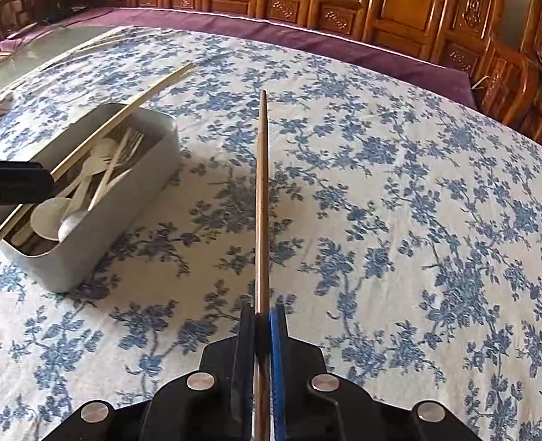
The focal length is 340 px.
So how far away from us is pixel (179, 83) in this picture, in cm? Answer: 50.3
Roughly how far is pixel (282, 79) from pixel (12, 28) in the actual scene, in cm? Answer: 166.5
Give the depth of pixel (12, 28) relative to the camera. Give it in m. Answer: 1.155
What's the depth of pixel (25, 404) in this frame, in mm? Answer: 177
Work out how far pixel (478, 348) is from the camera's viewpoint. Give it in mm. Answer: 245
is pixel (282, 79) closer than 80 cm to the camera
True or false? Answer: True.
